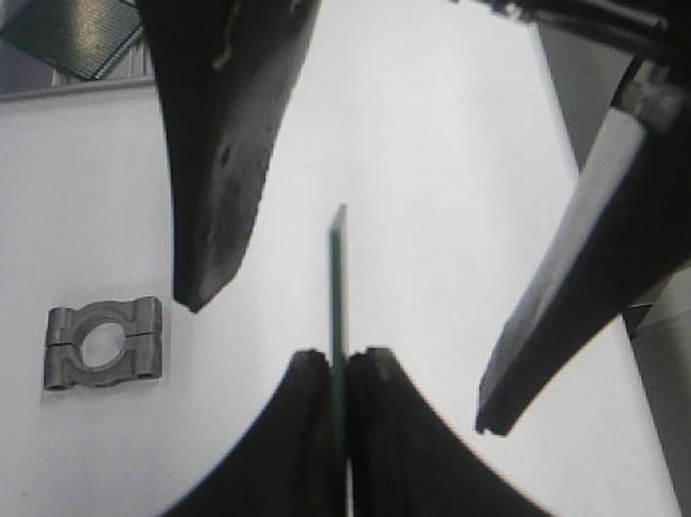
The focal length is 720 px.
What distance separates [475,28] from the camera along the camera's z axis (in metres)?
0.42

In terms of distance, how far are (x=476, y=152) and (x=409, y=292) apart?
0.288ft

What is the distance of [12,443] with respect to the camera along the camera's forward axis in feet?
1.09

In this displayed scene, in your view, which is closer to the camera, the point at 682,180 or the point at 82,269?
the point at 682,180

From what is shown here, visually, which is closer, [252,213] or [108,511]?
[252,213]

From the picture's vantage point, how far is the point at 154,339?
1.105ft

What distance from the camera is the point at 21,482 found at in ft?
1.06

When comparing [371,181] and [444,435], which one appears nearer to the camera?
[444,435]

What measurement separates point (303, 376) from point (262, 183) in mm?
57

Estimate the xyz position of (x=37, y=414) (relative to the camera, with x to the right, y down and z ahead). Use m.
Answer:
(-0.142, 0.072, 0.336)

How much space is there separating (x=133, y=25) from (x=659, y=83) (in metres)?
0.38

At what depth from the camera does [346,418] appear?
0.11 metres

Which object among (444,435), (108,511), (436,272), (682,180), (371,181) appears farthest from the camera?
(371,181)

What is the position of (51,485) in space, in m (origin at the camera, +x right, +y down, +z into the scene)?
(-0.130, 0.100, 0.323)

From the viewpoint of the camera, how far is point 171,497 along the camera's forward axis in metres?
0.32

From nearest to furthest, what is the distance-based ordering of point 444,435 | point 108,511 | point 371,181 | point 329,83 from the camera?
1. point 444,435
2. point 108,511
3. point 371,181
4. point 329,83

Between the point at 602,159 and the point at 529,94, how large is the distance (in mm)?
278

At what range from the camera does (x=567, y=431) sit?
32.1cm

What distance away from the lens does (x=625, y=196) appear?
4.50 inches

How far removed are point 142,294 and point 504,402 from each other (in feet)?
0.83

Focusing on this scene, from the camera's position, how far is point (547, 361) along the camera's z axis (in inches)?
5.33

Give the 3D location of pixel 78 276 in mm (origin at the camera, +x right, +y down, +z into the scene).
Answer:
(-135, 9, 364)

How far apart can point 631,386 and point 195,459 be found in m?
0.20
